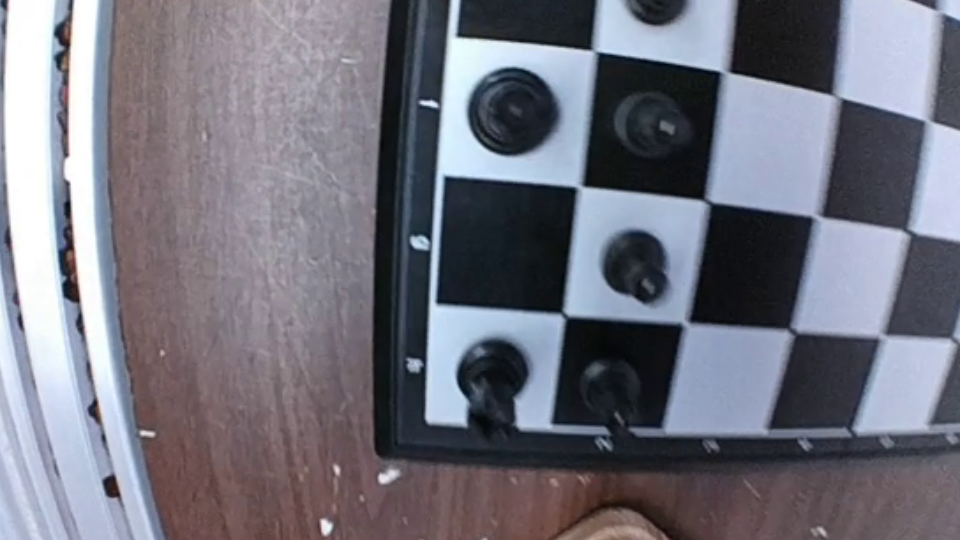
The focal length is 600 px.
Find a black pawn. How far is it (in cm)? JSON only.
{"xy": [512, 110], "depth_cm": 12.4}
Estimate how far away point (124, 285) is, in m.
0.15
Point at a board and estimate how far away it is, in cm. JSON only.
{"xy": [865, 62], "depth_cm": 12.8}
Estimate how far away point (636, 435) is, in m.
0.16
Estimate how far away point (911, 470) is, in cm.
19.2
